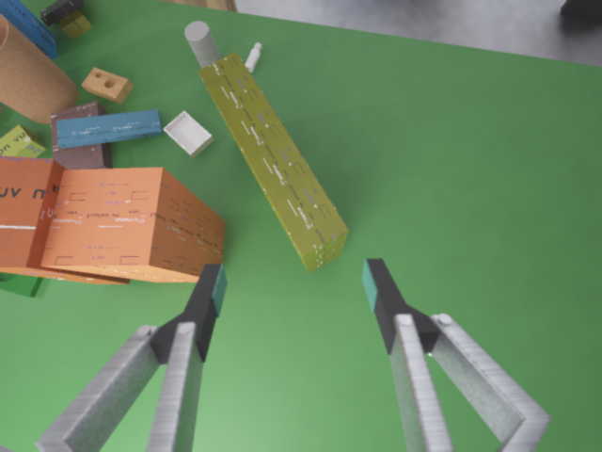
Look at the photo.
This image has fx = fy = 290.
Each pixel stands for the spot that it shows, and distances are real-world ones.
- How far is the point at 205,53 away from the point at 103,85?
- approx. 21.2 centimetres
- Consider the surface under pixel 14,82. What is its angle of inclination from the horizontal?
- approx. 89°
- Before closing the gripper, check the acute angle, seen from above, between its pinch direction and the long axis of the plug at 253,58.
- approx. 70°
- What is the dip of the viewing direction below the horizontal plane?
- approx. 74°
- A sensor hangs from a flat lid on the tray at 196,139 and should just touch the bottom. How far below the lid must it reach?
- approx. 1.0 centimetres
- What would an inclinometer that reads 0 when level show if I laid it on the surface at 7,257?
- approx. 12°
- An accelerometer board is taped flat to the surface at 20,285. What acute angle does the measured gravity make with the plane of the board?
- approx. 90°
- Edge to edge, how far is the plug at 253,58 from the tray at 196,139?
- approx. 13.4 centimetres
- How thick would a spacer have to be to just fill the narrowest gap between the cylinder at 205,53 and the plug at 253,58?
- approx. 3.5 centimetres
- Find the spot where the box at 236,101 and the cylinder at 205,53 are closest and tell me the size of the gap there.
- approx. 12.8 centimetres
